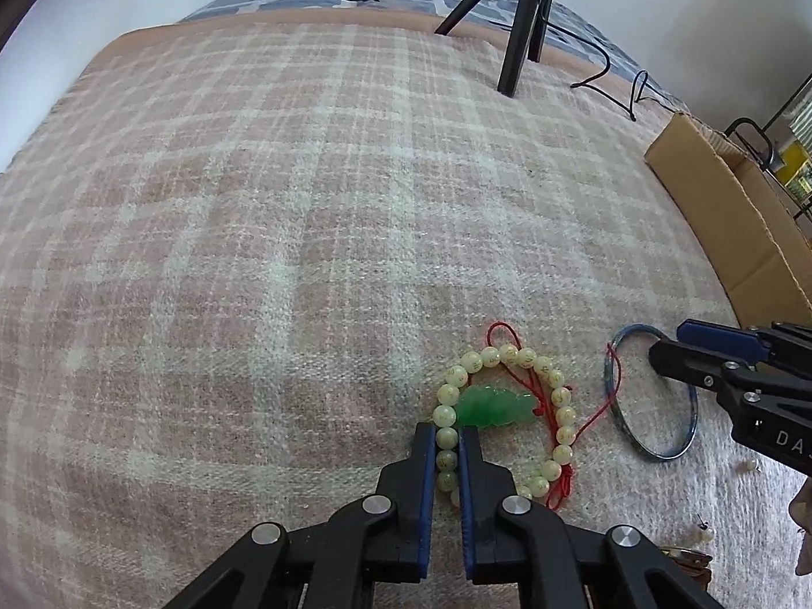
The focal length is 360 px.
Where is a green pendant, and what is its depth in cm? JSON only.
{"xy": [498, 407], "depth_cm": 12.1}
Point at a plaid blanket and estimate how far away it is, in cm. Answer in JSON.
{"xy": [241, 258], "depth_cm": 12.3}
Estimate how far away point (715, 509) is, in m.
0.137
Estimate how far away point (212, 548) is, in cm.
8.3
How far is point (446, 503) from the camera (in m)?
0.112
